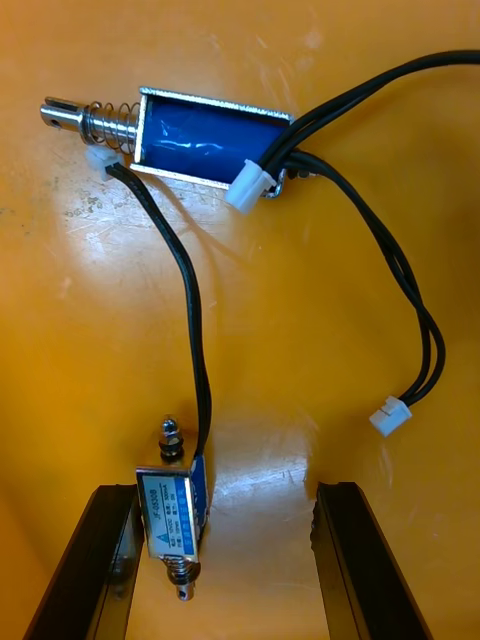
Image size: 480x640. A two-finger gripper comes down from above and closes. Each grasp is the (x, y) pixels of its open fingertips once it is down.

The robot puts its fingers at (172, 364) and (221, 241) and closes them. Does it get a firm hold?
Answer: No

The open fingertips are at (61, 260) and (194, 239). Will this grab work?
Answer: No

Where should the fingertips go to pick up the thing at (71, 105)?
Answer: [[128, 409], [256, 478]]

